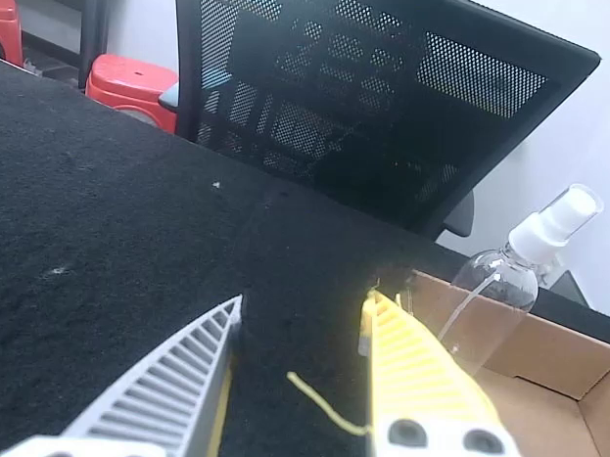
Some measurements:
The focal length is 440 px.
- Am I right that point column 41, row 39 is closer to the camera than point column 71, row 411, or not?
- No.
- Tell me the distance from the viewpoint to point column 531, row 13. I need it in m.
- Approx. 1.173 meters.
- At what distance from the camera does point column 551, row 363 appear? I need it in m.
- Approx. 0.306 meters.
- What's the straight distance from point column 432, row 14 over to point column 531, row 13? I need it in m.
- Approx. 0.933 meters.
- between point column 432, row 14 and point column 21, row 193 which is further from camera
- Point column 432, row 14.
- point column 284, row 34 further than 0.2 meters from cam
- Yes.
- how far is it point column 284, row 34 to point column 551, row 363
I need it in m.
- Approx. 0.425 meters.
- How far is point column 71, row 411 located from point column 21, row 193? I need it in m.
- Approx. 0.173 meters.
